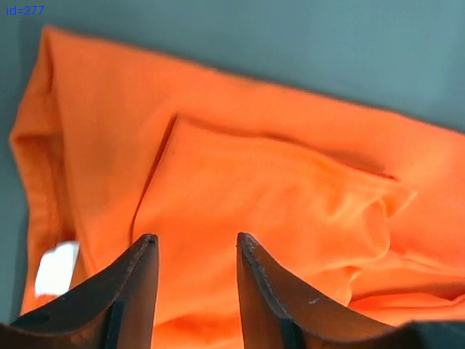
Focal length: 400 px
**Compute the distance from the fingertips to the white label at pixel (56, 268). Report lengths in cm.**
Approx. 6.8 cm

